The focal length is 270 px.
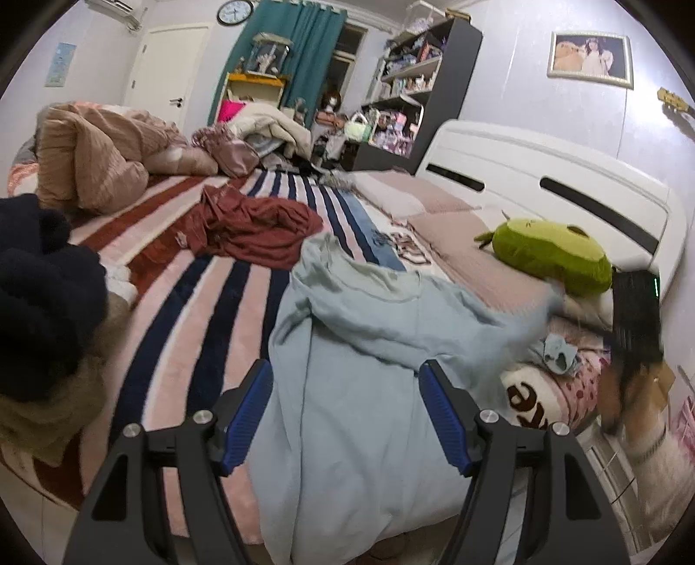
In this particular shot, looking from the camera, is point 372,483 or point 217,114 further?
point 217,114

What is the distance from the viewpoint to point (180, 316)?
0.279m

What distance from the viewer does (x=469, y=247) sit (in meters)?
0.678

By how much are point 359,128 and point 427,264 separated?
67.12 inches

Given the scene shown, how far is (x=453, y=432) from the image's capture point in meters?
0.074

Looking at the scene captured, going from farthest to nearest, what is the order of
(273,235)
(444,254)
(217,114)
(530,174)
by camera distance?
(217,114)
(530,174)
(444,254)
(273,235)

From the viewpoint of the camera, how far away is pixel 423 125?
55.00 inches

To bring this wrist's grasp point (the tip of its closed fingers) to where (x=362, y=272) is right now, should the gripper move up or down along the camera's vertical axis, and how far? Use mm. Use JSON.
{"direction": "up", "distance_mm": 76}

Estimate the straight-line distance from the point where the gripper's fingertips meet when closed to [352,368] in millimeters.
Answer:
171

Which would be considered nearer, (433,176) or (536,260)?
(536,260)

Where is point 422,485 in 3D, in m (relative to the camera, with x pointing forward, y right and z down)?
(0.194, 0.072, 0.180)

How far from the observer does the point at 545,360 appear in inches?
14.52

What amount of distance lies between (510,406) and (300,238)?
1.477ft

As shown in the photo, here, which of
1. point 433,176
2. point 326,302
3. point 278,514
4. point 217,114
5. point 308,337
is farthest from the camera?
point 217,114

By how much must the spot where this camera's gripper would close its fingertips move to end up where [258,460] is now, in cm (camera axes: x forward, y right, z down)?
(4.5, -7.1, 9.9)

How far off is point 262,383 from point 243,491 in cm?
13.6

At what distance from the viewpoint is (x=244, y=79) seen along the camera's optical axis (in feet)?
6.229

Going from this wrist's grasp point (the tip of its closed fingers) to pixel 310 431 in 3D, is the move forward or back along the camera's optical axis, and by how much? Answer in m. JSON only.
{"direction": "forward", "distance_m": 0.082}

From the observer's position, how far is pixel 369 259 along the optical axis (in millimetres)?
611

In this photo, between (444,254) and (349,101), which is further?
(349,101)

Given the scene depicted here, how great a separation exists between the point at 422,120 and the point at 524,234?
1.257m

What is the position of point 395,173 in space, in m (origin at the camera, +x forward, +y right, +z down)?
(1.420, 0.288, -0.694)

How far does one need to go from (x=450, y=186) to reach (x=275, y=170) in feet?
4.040

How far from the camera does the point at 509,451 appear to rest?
0.056 metres

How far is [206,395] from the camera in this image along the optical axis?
209mm

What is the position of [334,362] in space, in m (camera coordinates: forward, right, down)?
(0.292, -0.013, 0.078)

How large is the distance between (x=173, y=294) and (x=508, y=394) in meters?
0.503
